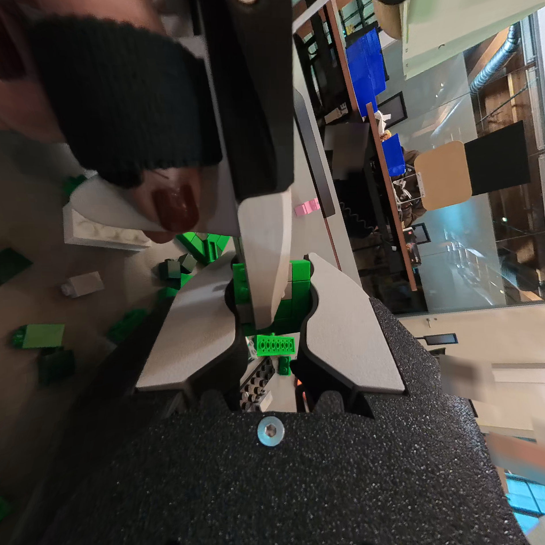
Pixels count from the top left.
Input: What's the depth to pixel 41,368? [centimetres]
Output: 8.1
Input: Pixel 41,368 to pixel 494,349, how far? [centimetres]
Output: 486.1
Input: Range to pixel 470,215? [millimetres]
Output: 3058
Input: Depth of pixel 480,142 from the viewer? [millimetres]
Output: 1179
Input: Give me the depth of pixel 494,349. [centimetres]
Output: 339.7
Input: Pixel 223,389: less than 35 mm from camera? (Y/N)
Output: N
